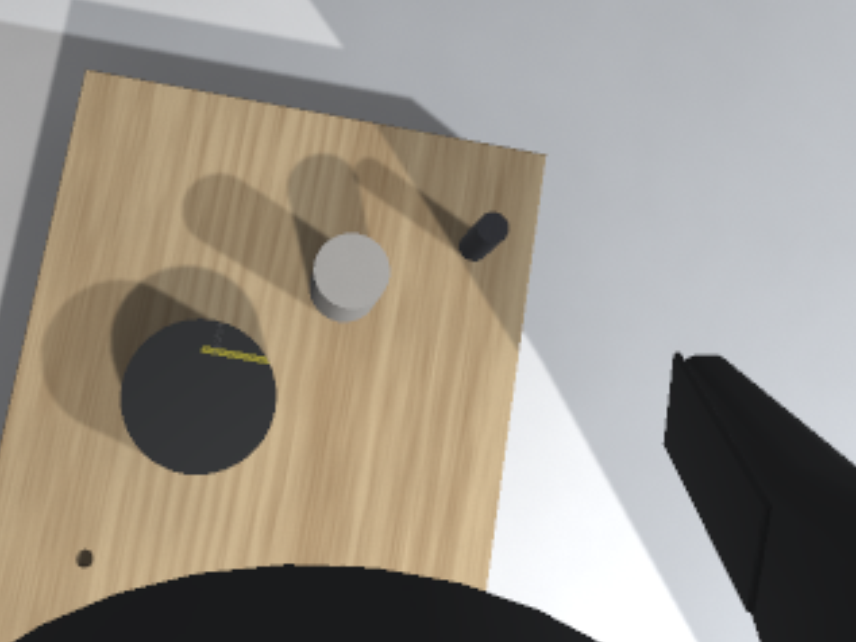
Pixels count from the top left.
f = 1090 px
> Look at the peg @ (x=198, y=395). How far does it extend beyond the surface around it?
approx. 1.8 cm
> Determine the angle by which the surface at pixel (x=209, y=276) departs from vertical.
approx. 90°
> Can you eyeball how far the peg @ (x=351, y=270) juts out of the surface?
approx. 2.9 cm
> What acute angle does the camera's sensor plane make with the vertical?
approx. 79°
